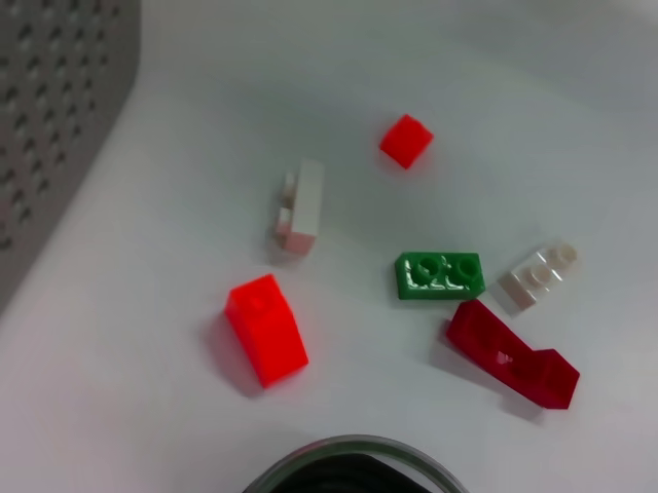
farther one between the spot at x=631, y=100 and the spot at x=236, y=244	the spot at x=631, y=100
the spot at x=94, y=168 depth (from camera)	230 mm
the spot at x=523, y=241 camera distance	263 mm
distance from the spot at x=354, y=312 to the spot at x=224, y=163	77 mm
the spot at x=354, y=312 depth estimate	232 mm
the spot at x=444, y=203 distance from lens	262 mm
the spot at x=224, y=163 distance to camera	245 mm
